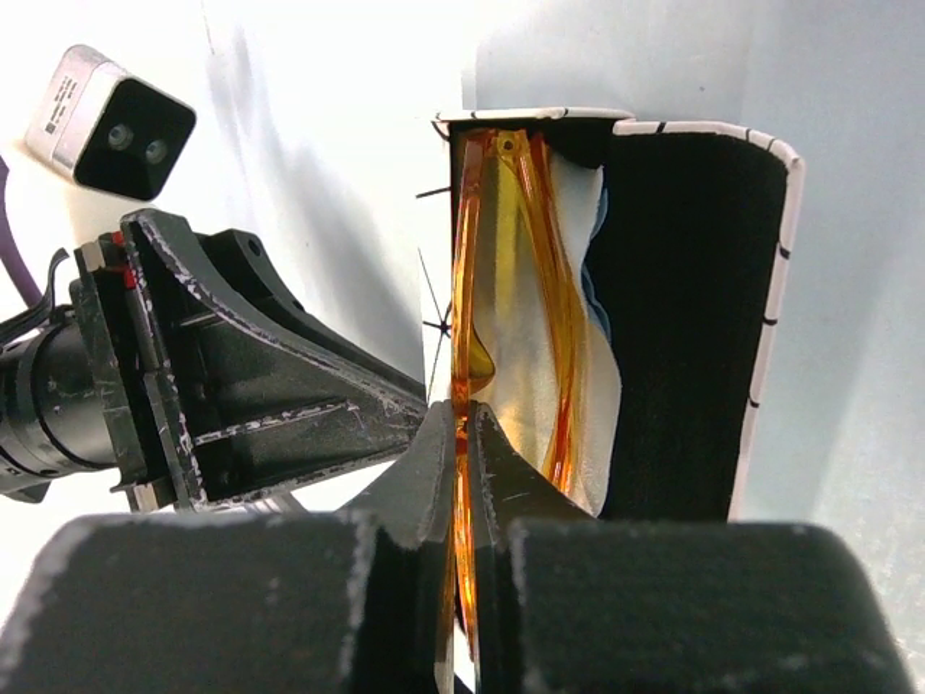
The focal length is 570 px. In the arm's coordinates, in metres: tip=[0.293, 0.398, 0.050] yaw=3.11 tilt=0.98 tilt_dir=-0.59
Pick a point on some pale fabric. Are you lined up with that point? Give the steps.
Pale fabric: at (600, 376)
Spot straight below the gripper: (529, 388)
Error right in the image ≈ 0.020 m
Error up in the image ≈ 0.011 m
Image right, in the arm's axes = (cos(yaw), sin(yaw)) = (cos(3.11), sin(3.11)) = (-1.000, 0.032)
Image up, in the arm's axes = (-sin(yaw), cos(yaw)) = (-0.032, -1.000)
Move = error right * image right + error up * image up = 0.020 * (-1.000, 0.032) + 0.011 * (-0.032, -1.000) = (-0.020, -0.010) m
Goal = tip + move = (0.293, 0.398) + (-0.020, -0.010) = (0.273, 0.388) m
Distance to move = sqrt((-0.020)^2 + (-0.010)^2) = 0.022 m
Lined up (within 0.02 m)? 0.022 >= 0.02, so no
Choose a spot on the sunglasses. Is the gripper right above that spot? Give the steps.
Sunglasses: at (464, 273)
Spot straight below the gripper: (529, 388)
Error right in the image ≈ -0.006 m
Error up in the image ≈ 0.036 m
Image right, in the arm's axes = (cos(yaw), sin(yaw)) = (cos(3.11), sin(3.11)) = (-1.000, 0.032)
Image up, in the arm's axes = (-sin(yaw), cos(yaw)) = (-0.032, -1.000)
Move = error right * image right + error up * image up = -0.006 * (-1.000, 0.032) + 0.036 * (-0.032, -1.000) = (0.005, -0.036) m
Goal = tip + move = (0.293, 0.398) + (0.005, -0.036) = (0.298, 0.362) m
Distance to move = sqrt(0.005^2 + (-0.036)^2) = 0.036 m
Lined up (within 0.02 m)? 0.036 >= 0.02, so no
